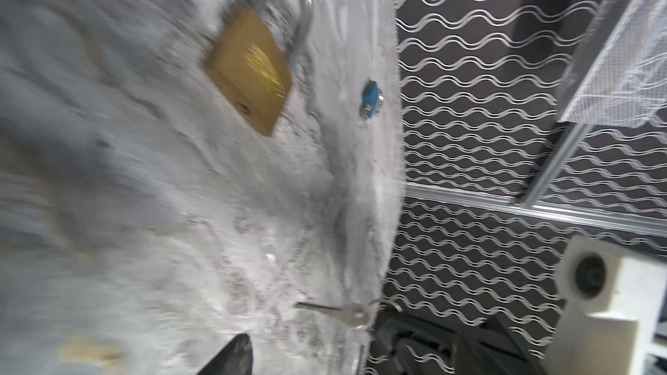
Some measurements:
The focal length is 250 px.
If you ran a tape measure from the lens to each object, which of the brass padlock at pixel 249,76 or the small blue padlock at pixel 370,96 would give the larger reading? Answer: The small blue padlock.
Suppose a cable pulls the small blue padlock at pixel 370,96 and the brass padlock at pixel 249,76 toward the lens at the same speed. Does the small blue padlock at pixel 370,96 arrive first? Answer: No.
If a sheet slid horizontally across the camera's lens and covered the brass padlock at pixel 249,76 before the small blue padlock at pixel 370,96, which side did it come in from, right or left? Answer: Left.
After turning the image a quarter turn clockwise, would the brass padlock at pixel 249,76 sit above or below the small blue padlock at pixel 370,96? Answer: Above.
